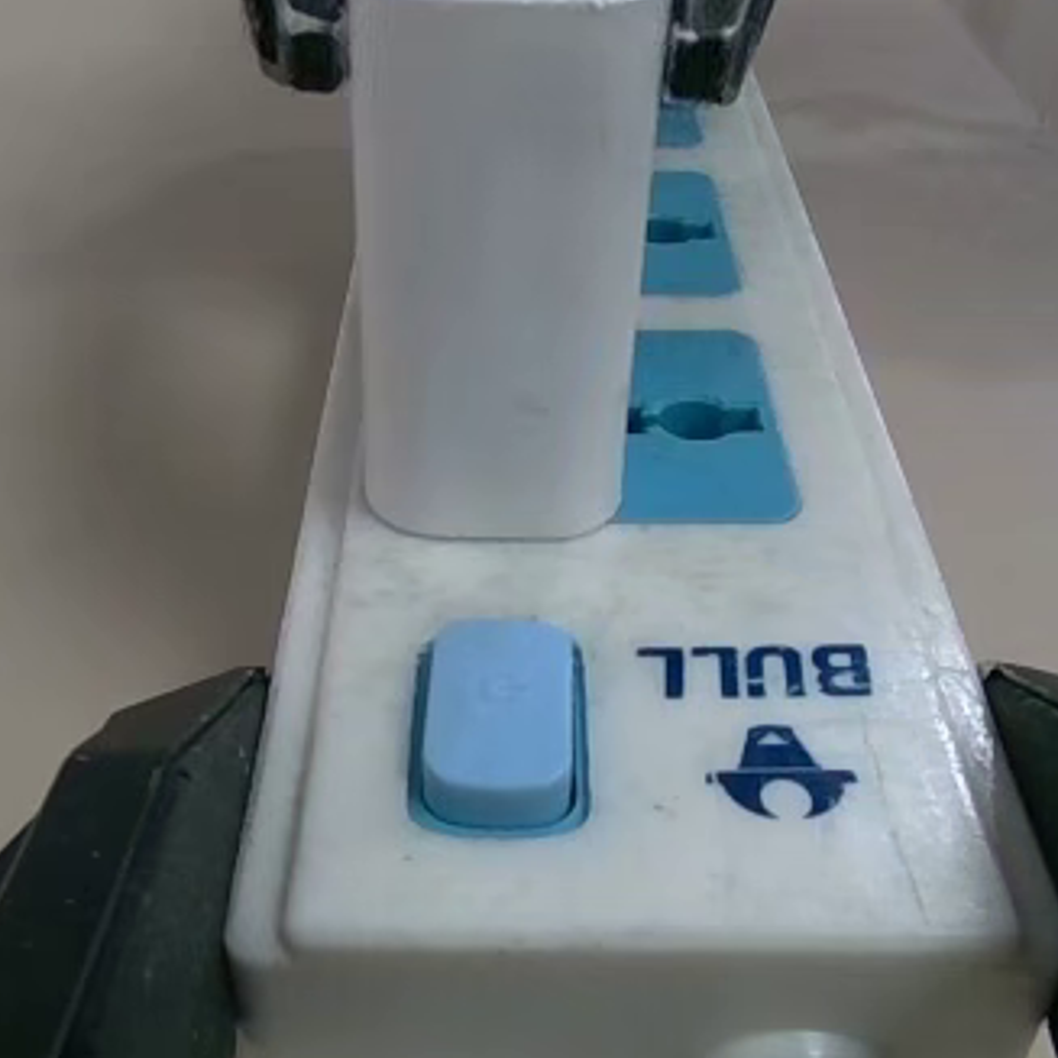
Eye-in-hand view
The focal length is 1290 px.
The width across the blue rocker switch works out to 1.2 centimeters.
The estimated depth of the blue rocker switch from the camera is 9.2 centimeters.
